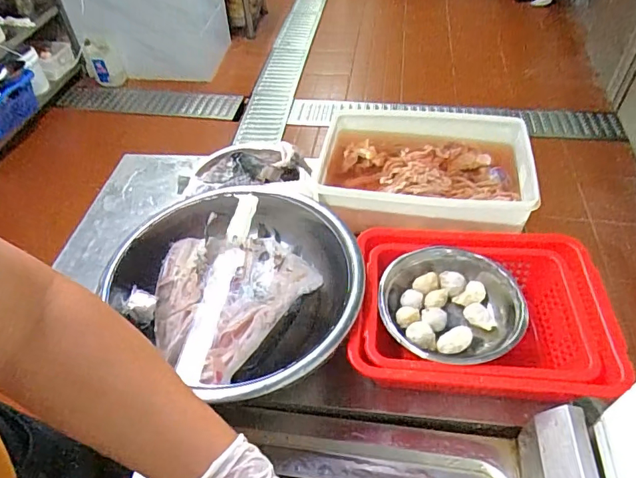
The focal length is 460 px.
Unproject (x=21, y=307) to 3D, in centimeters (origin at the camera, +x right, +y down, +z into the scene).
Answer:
(-21.8, 5.0, 33.3)

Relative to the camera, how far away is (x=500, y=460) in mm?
555

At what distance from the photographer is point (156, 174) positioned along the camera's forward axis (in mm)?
957

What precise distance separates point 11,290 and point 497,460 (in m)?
0.54

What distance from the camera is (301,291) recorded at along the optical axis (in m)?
0.60

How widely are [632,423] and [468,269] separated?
0.27 m

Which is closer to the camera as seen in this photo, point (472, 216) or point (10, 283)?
point (10, 283)

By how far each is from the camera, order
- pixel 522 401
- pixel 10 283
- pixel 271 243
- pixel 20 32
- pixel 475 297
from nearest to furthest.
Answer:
pixel 10 283 → pixel 522 401 → pixel 475 297 → pixel 271 243 → pixel 20 32

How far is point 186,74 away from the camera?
268.8 centimetres

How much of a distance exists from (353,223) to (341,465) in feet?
1.24

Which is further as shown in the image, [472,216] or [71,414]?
[472,216]

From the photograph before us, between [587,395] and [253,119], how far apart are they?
239.1 centimetres

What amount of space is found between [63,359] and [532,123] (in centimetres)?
232.5

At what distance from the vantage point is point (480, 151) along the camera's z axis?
0.84 metres

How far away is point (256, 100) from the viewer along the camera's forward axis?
2.63m

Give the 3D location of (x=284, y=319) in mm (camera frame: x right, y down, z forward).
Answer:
(-42, 101, 573)

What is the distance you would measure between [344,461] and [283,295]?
21.8 centimetres

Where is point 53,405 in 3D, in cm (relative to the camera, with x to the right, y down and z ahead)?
(-20.4, 12.9, 35.1)

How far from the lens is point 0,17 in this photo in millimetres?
2268

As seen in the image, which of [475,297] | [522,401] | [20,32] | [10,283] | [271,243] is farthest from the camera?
[20,32]

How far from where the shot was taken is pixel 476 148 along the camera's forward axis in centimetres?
84.3

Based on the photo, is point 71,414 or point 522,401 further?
point 522,401

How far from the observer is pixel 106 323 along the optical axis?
36.7cm
